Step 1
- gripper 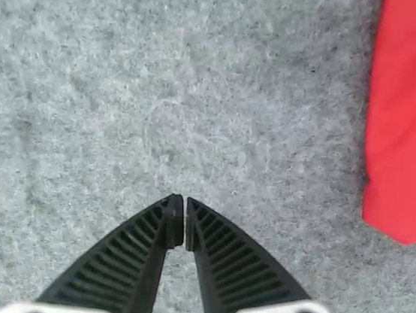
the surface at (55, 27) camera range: 17.6 cm
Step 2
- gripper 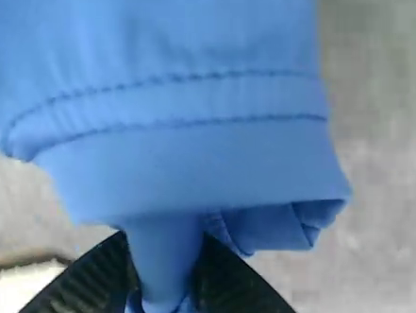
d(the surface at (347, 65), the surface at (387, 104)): 1.9 cm
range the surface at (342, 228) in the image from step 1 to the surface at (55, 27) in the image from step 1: 20.0 cm
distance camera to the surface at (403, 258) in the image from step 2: 18.0 cm
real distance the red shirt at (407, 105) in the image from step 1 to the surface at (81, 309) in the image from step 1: 16.7 cm
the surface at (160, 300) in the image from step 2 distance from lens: 11.5 cm
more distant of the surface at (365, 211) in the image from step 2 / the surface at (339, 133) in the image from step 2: The surface at (365, 211) in the image from step 2
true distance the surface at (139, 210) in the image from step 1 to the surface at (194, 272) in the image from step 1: 5.5 cm
